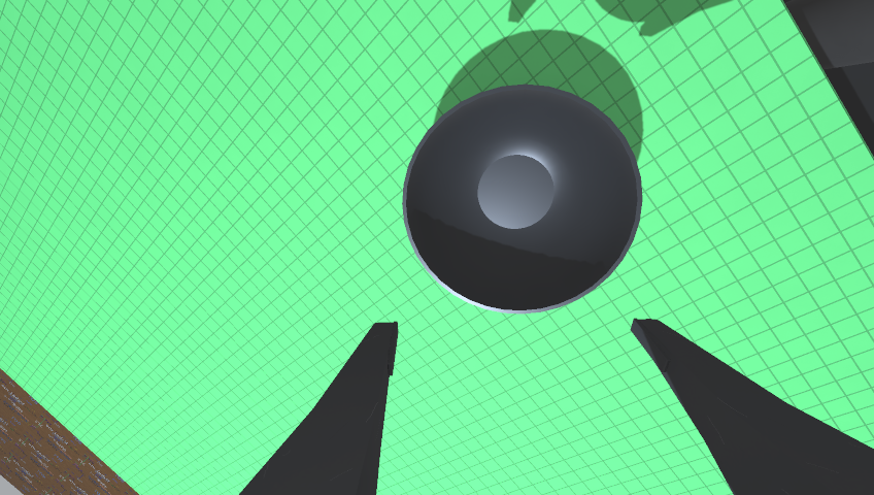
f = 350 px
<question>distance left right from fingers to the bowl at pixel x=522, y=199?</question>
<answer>4.9 cm right.</answer>
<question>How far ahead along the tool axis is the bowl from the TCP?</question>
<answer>19.9 cm.</answer>
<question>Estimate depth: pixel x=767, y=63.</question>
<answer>24.4 cm.</answer>
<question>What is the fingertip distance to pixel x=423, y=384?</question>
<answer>32.0 cm.</answer>
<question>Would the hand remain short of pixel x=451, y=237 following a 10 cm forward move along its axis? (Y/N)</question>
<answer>Y.</answer>
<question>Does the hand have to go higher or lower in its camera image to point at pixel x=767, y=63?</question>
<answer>Up.</answer>
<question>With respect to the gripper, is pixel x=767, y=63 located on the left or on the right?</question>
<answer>Right.</answer>
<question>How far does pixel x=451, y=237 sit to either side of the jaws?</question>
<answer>1.2 cm left.</answer>
